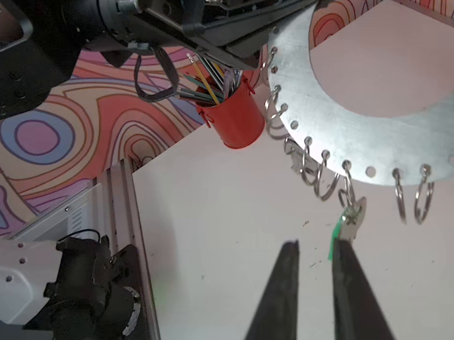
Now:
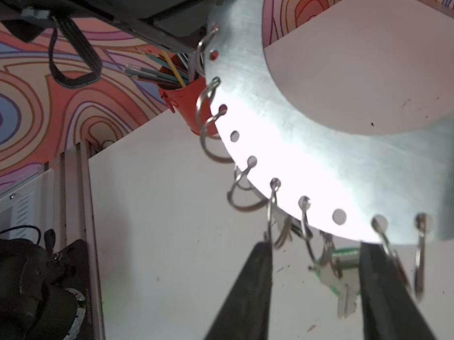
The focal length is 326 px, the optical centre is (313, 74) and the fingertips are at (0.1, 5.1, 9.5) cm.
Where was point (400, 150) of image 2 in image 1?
[410, 125]
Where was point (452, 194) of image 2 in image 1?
[444, 151]
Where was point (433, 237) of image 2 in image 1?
[432, 178]
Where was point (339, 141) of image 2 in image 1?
[368, 122]
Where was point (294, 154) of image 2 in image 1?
[338, 133]
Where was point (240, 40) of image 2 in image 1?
[293, 58]
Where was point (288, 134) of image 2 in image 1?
[332, 120]
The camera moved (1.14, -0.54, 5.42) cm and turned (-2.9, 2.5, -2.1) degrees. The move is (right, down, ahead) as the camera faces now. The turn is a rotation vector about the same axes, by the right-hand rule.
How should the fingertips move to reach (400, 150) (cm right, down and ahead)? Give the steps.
Match in image 1: (410, 125)
Lens distortion: small
Corrected for the turn = (410, 125) rotated by (2.9, -2.5, 2.1) degrees = (393, 111)
Parallax in y = 111 - 150 = -39 px
Pixels from centre = 111 - 74 = 37 px
Depth = (focal length * move down - pixels from centre * move ahead) / parallax = (326 * (-0.54) - 37 * 5.42) / (-39) = (-176.04 - 200.54) / (-39) = -376.58 / (-39) = 9.7 cm
Right of the camera ~ 2.6 cm
Down from the camera ~ 2.1 cm
From the fingertips = (right, down, depth) - fingertips = (2.6, 2.1, 9.7) - (0.1, 5.1, 9.5) = (2.5, -3.0, 0.2) cm
If I closed now, would that point be between the fingertips? no
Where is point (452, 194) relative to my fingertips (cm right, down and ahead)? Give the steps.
Match in image 1: (444, 151)
Lens distortion: small
Corrected for the turn = (444, 151) rotated by (2.9, -2.5, 2.1) degrees = (424, 137)
Parallax in y = 137 - 194 = -57 px
Pixels from centre = 137 - 74 = 63 px
Depth = (focal length * move down - pixels from centre * move ahead) / parallax = (326 * (-0.54) - 63 * 5.42) / (-57) = (-176.04 - 341.46) / (-57) = -517.5 / (-57) = 9.1 cm
Right of the camera ~ 3.9 cm
Down from the camera ~ 3.1 cm
From the fingertips = (right, down, depth) - fingertips = (3.9, 3.1, 9.1) - (0.1, 5.1, 9.5) = (3.8, -2.0, -0.4) cm
If I closed now, would that point be between the fingertips? no
